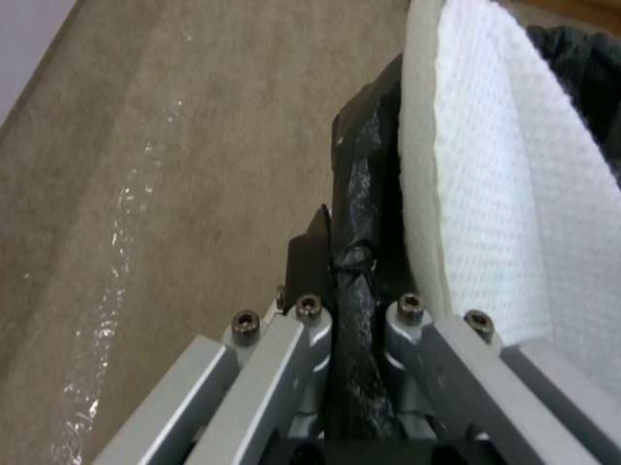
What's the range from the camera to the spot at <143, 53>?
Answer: roughly 62.8 cm
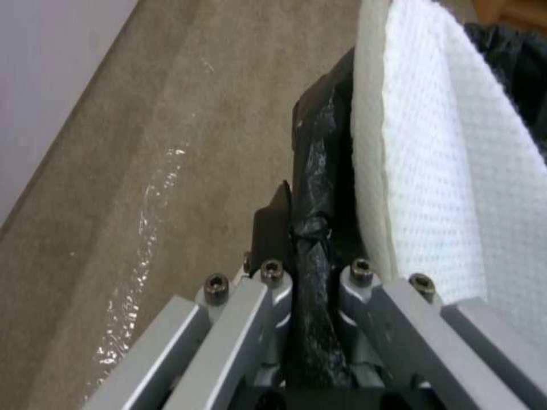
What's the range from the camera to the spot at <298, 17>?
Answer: roughly 85.0 cm
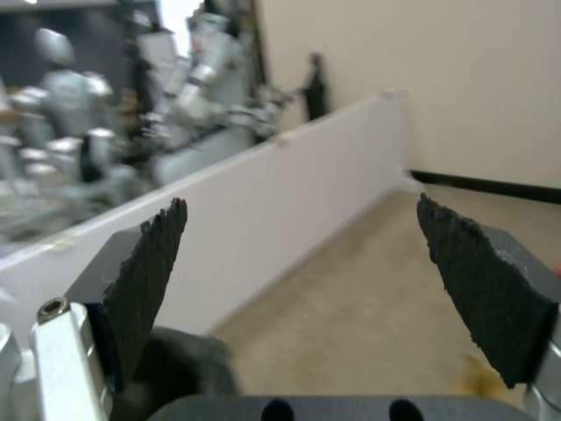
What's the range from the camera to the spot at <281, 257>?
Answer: roughly 116.1 cm
